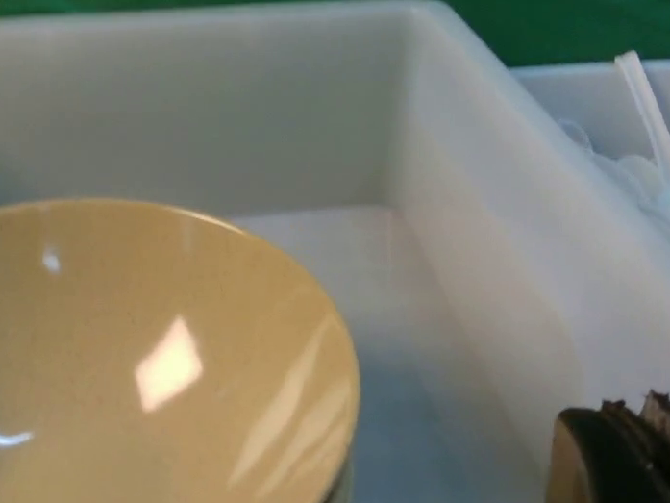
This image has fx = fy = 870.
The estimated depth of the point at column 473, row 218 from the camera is 21.4 in.
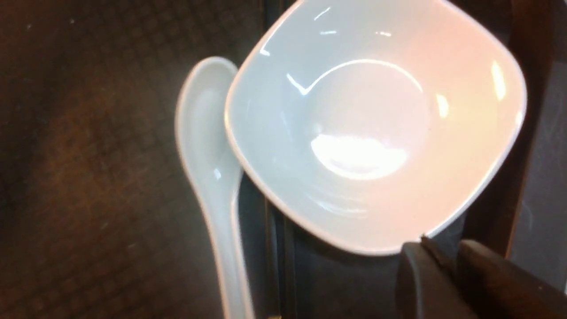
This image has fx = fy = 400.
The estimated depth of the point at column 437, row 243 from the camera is 8.2 in.
